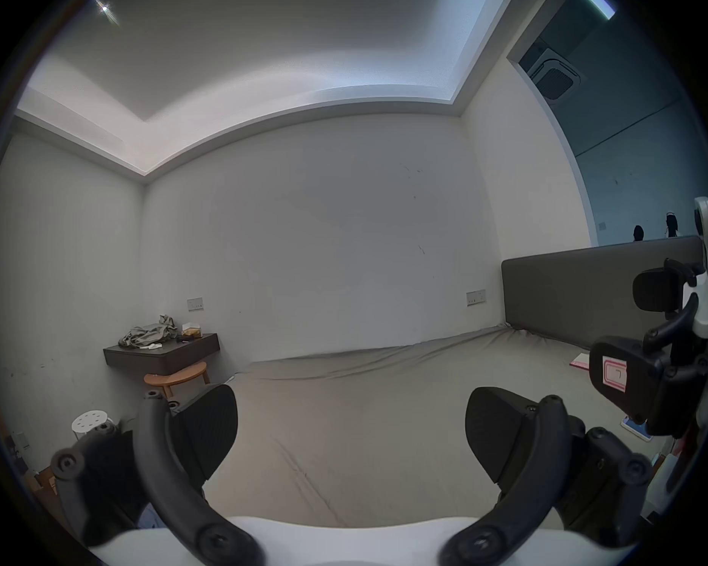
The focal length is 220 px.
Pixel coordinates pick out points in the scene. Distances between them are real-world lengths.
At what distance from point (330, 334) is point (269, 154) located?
4.893 ft

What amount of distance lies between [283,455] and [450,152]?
84.50 inches

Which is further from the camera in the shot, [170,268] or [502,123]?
[170,268]

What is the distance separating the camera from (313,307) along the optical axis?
4.771 ft

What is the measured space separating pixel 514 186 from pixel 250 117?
2139mm

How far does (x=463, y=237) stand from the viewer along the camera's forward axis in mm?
1463

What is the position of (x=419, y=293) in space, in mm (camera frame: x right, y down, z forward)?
(461, 76, 1460)

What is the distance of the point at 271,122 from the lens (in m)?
1.350

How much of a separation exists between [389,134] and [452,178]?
1.986 ft

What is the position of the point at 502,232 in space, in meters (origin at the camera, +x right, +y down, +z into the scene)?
(1.161, -0.400, 1.400)

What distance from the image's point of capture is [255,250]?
1450mm

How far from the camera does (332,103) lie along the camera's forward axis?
4.286ft

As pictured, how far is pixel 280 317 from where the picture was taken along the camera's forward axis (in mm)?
1454

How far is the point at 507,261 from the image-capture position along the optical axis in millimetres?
1349

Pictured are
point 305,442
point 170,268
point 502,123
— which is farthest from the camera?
point 170,268

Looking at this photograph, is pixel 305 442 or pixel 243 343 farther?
pixel 243 343

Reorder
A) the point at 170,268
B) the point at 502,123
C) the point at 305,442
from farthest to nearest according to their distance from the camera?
the point at 170,268 > the point at 502,123 > the point at 305,442

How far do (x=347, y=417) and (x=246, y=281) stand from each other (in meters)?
1.187

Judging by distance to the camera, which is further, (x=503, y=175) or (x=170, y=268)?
(x=170, y=268)

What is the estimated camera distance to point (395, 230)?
145.8 centimetres

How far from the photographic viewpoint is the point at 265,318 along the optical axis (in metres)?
1.455

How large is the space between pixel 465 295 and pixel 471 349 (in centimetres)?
46.7

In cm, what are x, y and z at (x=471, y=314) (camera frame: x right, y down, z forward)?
(89.0, 23.2, 146.2)
